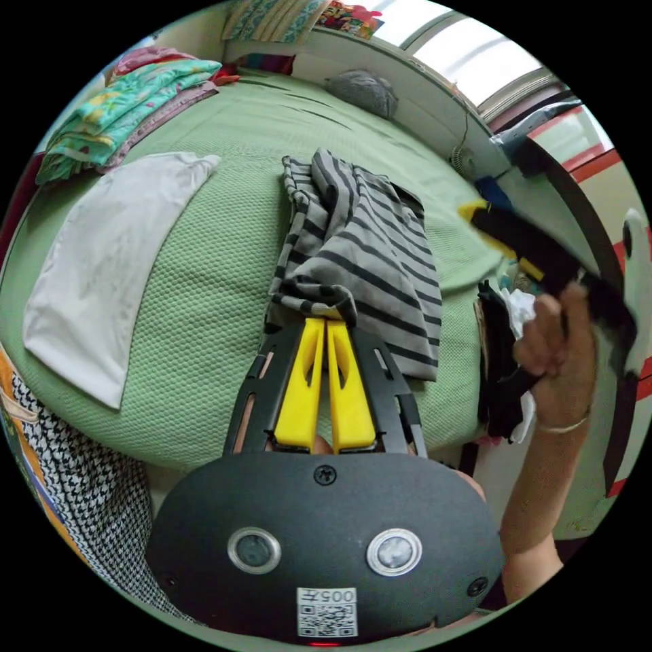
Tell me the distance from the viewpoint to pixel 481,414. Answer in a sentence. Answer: Its depth is about 361 mm.
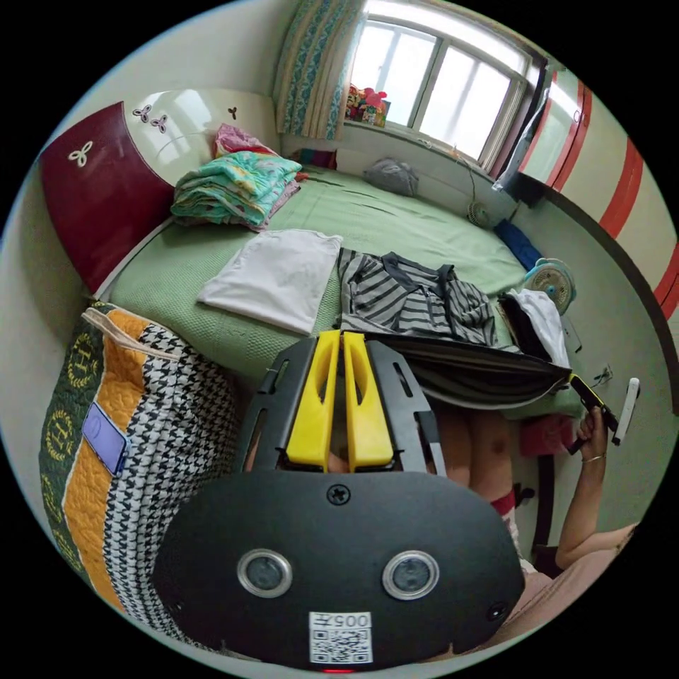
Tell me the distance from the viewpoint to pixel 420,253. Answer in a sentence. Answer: Its depth is about 688 mm.
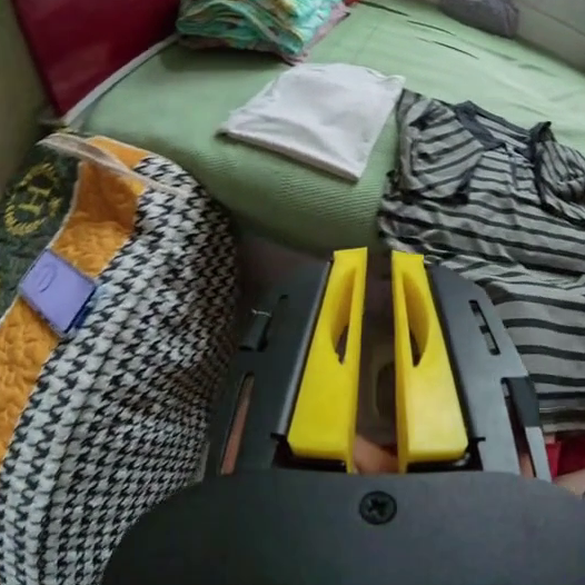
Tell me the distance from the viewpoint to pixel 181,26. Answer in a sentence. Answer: Its depth is about 652 mm.
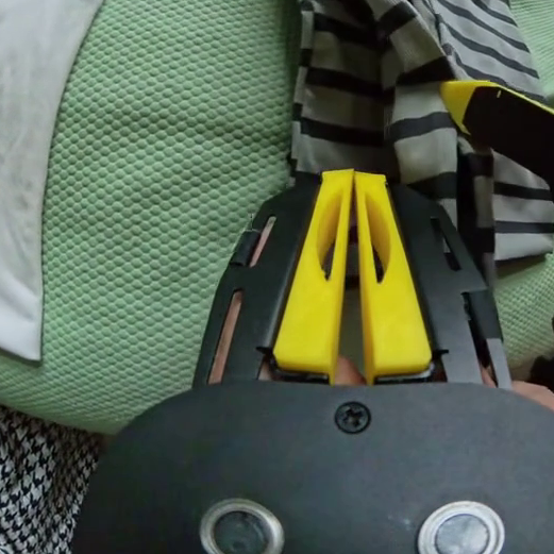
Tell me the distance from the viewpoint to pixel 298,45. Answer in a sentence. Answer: Its depth is about 179 mm.
